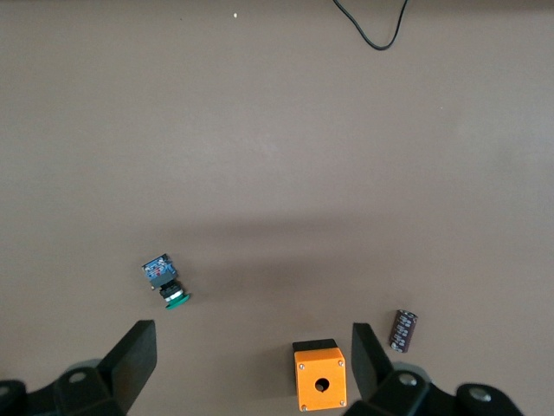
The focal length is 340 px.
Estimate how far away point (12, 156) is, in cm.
49.2
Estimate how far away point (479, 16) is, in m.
0.53
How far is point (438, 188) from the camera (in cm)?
54.7
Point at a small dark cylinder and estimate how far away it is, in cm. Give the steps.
Pixel: (403, 330)
Edge pixels: (396, 351), (408, 311)
Span in pixels = √((408 − 396)² + (351 − 311)²) = 42 px
Physical span ≈ 6.9 cm
Depth = focal length × physical span ÷ span in pixels = 340 × 6.9 ÷ 42 = 55.9 cm
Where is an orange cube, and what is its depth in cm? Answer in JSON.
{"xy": [321, 380], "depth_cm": 51.0}
